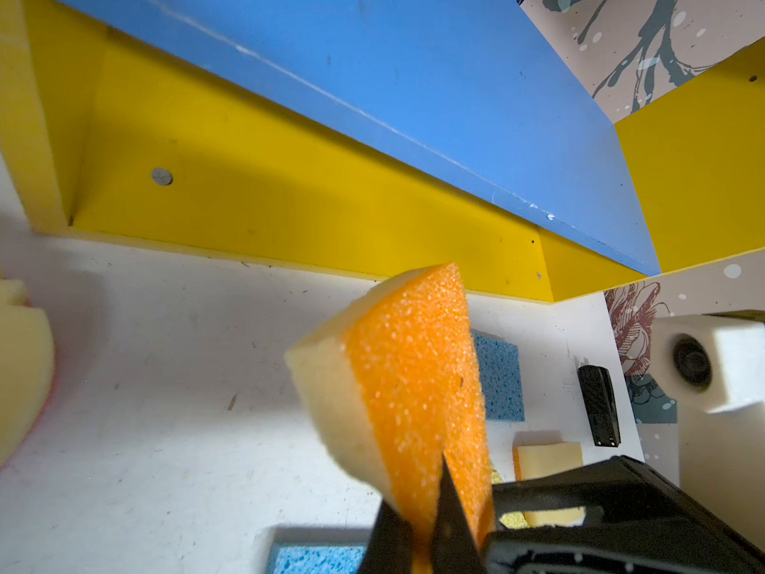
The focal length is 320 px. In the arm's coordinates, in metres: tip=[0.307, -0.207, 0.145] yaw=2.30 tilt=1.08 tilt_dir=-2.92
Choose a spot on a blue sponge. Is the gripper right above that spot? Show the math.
Blue sponge: pixel (497, 353)
Going straight down, the gripper lands at: (255, 452)
Gap right in the image ≈ 0.224 m
Gap up in the image ≈ 0.080 m
Image right, in the arm's axes = (cos(yaw), sin(yaw)) = (cos(2.30), sin(2.30)) = (-0.666, 0.746)
Image up, in the arm's axes = (-sin(yaw), cos(yaw)) = (-0.746, -0.666)
Move = gap right · image right + gap up · image up = 0.224 · (-0.666, 0.746) + 0.080 · (-0.746, -0.666) = (-0.209, 0.114) m
Target = tip + move = (0.307, -0.207) + (-0.209, 0.114) = (0.098, -0.093) m
Distance to move = √((-0.209)² + 0.114²) = 0.238 m
Lined up (within 0.02 m)? 0.238 ≥ 0.02, so no
